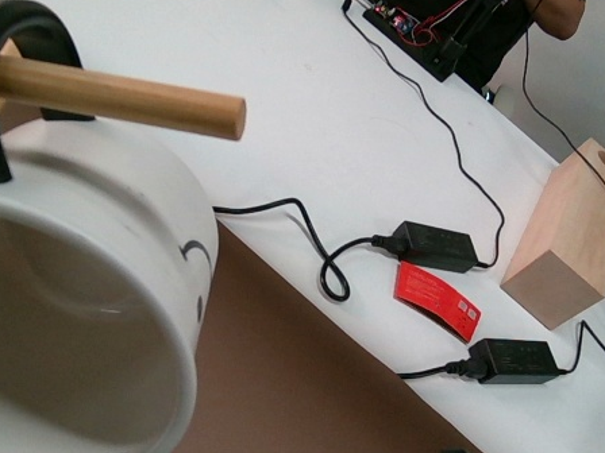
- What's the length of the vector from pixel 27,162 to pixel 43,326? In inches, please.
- about 2.8 in
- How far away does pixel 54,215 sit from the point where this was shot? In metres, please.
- about 0.115 m
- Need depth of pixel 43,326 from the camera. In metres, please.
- about 0.178 m
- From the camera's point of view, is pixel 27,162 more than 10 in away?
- no
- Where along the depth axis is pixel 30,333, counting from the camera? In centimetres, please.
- about 17.6 cm
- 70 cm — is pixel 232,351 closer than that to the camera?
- yes
